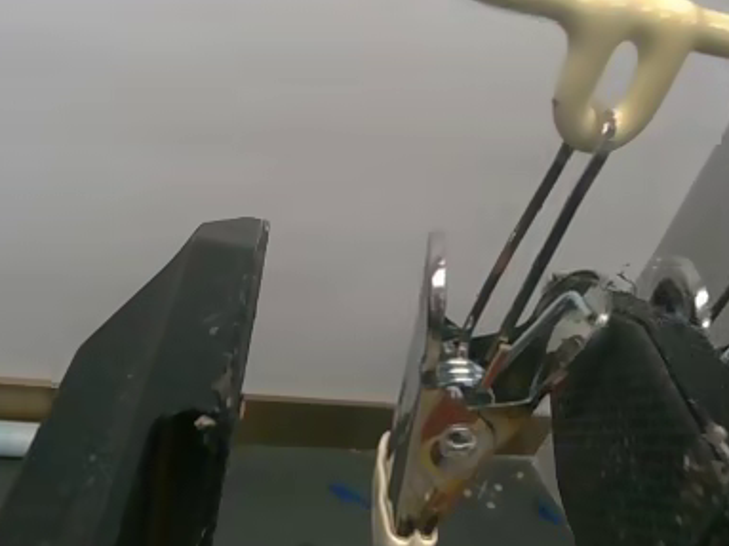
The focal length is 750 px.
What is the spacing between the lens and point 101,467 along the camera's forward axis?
75 millimetres

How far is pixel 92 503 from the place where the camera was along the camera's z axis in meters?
0.07

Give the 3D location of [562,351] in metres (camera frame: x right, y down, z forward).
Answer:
(0.026, 0.010, 0.098)

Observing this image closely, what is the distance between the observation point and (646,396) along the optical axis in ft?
0.26

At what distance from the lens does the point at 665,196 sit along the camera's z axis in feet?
2.84

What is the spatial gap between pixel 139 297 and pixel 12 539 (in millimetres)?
27

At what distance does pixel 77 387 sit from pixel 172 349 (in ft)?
0.04

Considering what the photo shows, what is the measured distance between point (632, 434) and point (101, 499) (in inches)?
2.18

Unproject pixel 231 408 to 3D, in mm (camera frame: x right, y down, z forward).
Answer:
(-13, 13, 71)

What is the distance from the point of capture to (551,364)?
0.329 ft

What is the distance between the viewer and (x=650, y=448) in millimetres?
77

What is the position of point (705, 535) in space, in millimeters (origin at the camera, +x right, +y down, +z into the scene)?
(31, 24, 68)

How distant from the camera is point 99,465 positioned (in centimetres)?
7.5

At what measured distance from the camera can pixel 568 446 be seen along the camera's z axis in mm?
95

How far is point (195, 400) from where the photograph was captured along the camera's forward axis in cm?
7.1
